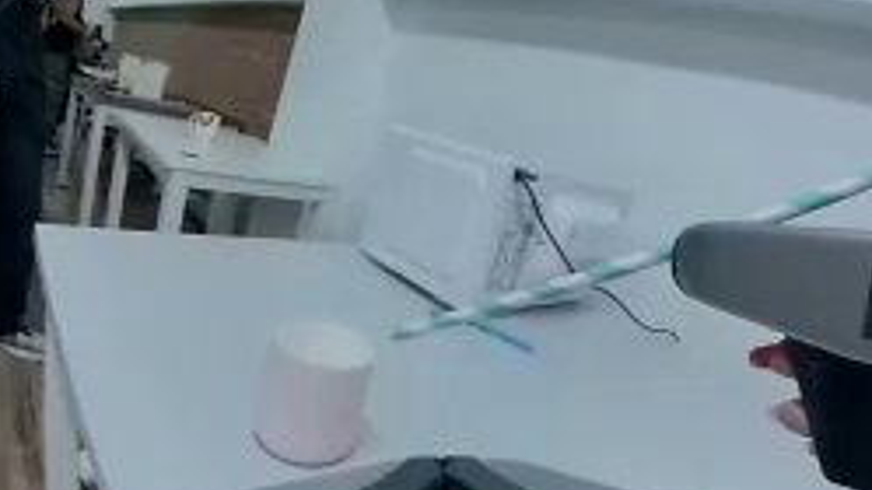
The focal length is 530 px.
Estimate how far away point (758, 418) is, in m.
0.691
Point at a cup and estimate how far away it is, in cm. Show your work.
Position in the image: (313, 397)
Edge pixels: (261, 385), (365, 398)
Size in pixels = √((365 − 261)² + (398 − 385)²) = 105 px
True size ≈ 7.8 cm
Distance from the camera = focal length × true size / size in pixels = 530 × 7.8 / 105 = 39.4 cm
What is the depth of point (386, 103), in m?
1.924
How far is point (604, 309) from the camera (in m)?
1.086
